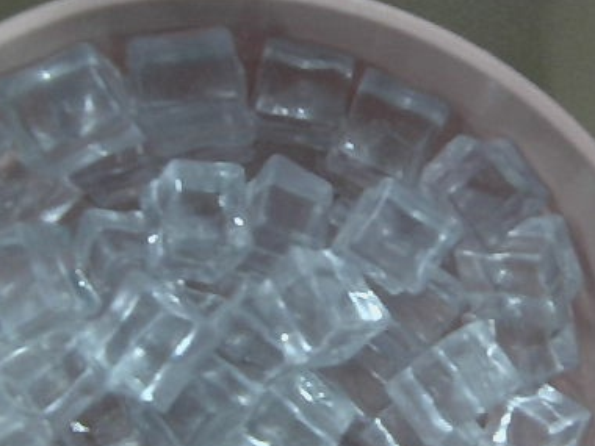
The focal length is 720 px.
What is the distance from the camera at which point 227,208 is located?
0.578 feet

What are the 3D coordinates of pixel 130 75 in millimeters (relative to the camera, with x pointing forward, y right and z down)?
(163, -36, -32)

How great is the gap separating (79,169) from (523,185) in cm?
10.5

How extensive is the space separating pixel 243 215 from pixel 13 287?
0.059m

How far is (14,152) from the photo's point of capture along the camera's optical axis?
6.87 inches

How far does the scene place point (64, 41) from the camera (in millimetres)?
157

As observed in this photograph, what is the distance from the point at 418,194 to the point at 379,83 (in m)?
0.030

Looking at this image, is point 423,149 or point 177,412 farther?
point 177,412

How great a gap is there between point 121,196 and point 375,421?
0.290 feet

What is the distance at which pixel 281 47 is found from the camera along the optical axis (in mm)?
156

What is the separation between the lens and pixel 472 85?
0.148 m

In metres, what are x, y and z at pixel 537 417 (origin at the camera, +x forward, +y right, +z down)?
(0.186, 0.063, 0.051)

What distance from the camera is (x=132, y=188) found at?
17.9 cm

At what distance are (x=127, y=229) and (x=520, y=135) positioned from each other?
96 mm

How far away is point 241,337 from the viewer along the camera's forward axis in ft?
0.608

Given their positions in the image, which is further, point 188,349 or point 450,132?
point 188,349

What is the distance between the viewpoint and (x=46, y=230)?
0.182 meters

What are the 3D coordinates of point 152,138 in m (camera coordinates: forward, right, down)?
(0.172, -0.033, -0.020)

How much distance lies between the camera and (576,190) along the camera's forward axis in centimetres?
15.7

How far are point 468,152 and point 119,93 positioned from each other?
80 millimetres
